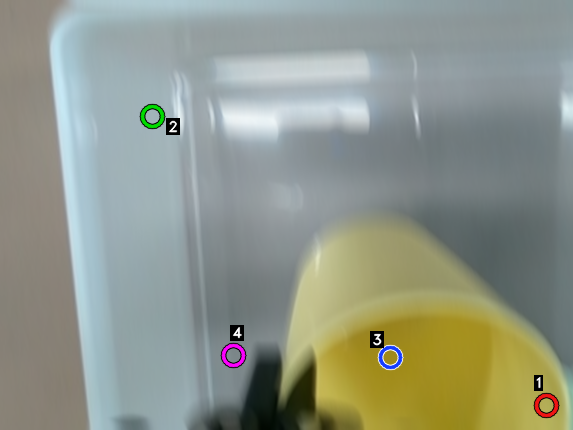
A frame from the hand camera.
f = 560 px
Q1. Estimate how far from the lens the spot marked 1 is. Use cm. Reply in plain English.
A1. About 15.0cm.

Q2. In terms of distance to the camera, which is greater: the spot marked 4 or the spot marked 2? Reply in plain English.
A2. Farther: the spot marked 4

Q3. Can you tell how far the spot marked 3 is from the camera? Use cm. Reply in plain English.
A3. I'd estimate 22.8cm.

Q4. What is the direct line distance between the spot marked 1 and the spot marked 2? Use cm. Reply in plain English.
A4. About 20.1cm apart.

